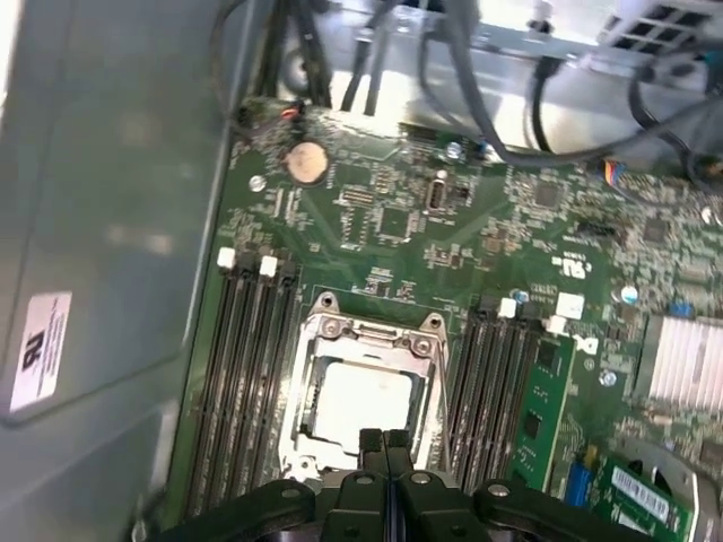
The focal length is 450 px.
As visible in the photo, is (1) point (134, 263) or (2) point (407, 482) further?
(1) point (134, 263)

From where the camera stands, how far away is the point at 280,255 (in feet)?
0.742

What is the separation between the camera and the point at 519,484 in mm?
107

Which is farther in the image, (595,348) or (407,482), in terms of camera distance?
(595,348)

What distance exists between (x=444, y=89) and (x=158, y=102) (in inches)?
5.90

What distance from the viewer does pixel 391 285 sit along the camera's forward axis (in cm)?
22.8

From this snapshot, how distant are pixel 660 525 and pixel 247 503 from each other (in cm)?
16.2

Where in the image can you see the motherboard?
(395, 226)

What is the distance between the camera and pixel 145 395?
189mm

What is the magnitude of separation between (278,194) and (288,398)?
0.103 metres

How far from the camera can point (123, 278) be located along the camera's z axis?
0.505 feet

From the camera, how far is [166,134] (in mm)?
164

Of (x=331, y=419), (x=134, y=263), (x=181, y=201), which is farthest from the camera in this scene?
(x=331, y=419)

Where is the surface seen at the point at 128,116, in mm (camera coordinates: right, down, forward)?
(-71, -49, 137)

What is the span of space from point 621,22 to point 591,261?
115 mm

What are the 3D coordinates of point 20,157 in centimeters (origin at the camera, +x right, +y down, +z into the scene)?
(-7.5, -2.6, 9.8)

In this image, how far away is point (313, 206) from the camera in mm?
227

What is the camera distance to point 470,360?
0.225m

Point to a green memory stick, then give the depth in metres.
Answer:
(542, 395), 0.207 metres

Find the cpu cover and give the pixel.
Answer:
(367, 337)
